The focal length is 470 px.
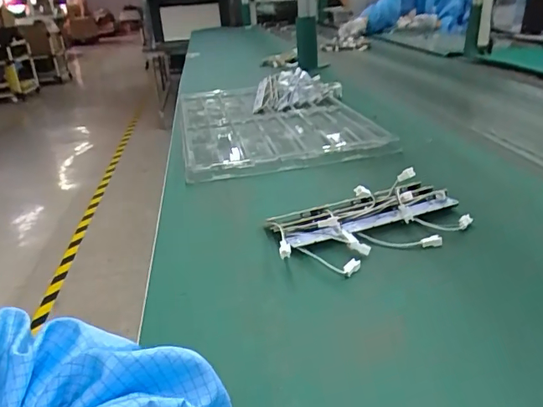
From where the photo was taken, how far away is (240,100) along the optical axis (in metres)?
1.048

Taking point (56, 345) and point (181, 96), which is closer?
point (56, 345)

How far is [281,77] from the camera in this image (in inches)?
39.55

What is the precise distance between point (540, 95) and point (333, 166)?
0.567 metres

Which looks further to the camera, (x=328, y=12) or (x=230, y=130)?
(x=328, y=12)

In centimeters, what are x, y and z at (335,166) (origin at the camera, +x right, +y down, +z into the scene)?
(9.2, -5.4, 67.4)

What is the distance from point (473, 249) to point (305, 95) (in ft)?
2.010

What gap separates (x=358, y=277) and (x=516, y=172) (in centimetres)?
30.0

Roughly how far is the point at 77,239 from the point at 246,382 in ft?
6.244

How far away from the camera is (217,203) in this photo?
68.0 centimetres

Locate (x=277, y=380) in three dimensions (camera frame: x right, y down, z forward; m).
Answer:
(0.004, 0.124, 0.327)

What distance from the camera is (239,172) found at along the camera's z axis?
2.157ft

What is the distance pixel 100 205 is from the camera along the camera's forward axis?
7.609 feet

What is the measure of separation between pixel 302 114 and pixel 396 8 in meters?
1.469

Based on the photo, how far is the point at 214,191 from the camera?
2.166 feet

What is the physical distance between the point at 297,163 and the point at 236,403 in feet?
1.340

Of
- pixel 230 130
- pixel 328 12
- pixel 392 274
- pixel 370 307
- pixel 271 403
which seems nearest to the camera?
pixel 271 403

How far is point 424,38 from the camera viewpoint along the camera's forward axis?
5.949 feet

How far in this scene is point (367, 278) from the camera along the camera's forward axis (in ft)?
1.372

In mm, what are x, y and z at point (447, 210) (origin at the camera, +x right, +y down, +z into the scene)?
(189, 8, 504)

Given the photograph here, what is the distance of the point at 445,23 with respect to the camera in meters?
2.033

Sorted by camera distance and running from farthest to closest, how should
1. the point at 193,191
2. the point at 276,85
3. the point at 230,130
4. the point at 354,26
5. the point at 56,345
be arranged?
the point at 354,26 → the point at 276,85 → the point at 230,130 → the point at 193,191 → the point at 56,345
